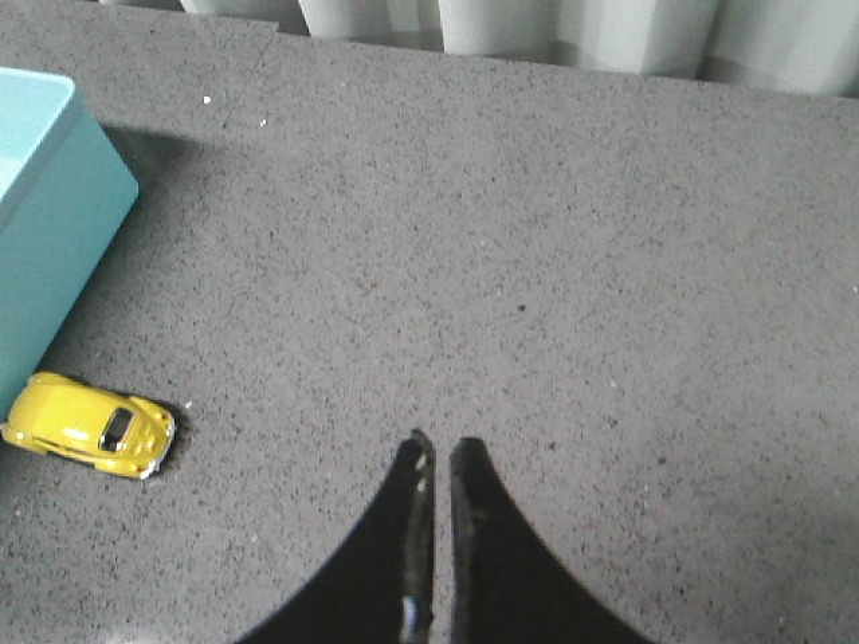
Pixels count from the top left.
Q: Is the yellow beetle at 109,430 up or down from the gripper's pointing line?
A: Down.
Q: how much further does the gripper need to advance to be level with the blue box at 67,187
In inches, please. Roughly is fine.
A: 13 in.
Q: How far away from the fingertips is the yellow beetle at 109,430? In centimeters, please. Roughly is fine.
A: 33 cm.
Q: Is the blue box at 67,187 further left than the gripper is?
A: Yes.
